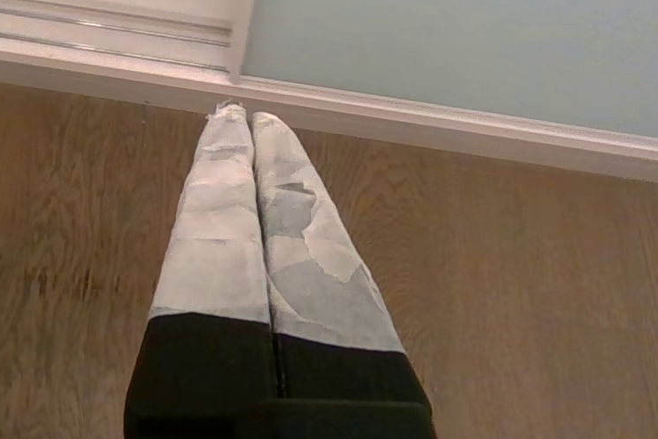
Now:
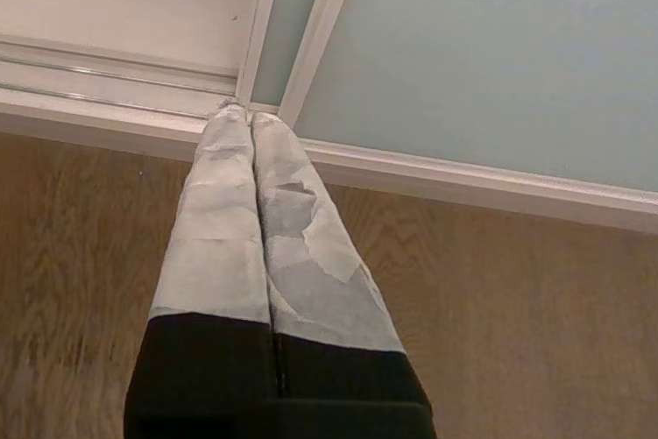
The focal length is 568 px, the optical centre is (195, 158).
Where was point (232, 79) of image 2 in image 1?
[227, 31]
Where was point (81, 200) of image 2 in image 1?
[88, 146]
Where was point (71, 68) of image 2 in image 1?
[78, 22]
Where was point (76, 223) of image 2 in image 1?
[83, 167]
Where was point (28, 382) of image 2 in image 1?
[38, 311]
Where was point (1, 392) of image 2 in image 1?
[12, 321]
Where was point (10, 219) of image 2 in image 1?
[20, 163]
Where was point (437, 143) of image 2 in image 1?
[425, 85]
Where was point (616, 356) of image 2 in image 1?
[596, 290]
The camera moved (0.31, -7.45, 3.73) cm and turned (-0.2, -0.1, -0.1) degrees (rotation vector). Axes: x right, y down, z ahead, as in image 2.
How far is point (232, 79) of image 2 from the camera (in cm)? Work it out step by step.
Same point in image 1: (227, 31)
Lens distortion: small
Without the rotation = (227, 31) rotated by (0.2, 0.1, 0.1) degrees = (228, 29)
Parallax in y = 29 − 79 = -50 px
Pixels from centre = 29 − 158 = -129 px
Depth = (focal length × move down − pixels from centre × move ahead) / parallax = (568 × (-7.45) − (-129) × 3.73) / (-50) = (-4231.6 − (-481.17)) / (-50) = -3750.43 / (-50) = 75.0 cm
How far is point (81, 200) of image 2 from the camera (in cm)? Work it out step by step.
Same point in image 1: (88, 146)
Lens distortion: small
Without the rotation = (88, 146) rotated by (0.2, 0.1, 0.1) degrees = (89, 144)
Parallax in y = 144 − 200 = -56 px
Pixels from centre = 144 − 158 = -14 px
Depth = (focal length × move down − pixels from centre × move ahead) / parallax = (568 × (-7.45) − (-14) × 3.73) / (-56) = (-4231.6 − (-52.22)) / (-56) = -4179.38 / (-56) = 74.6 cm
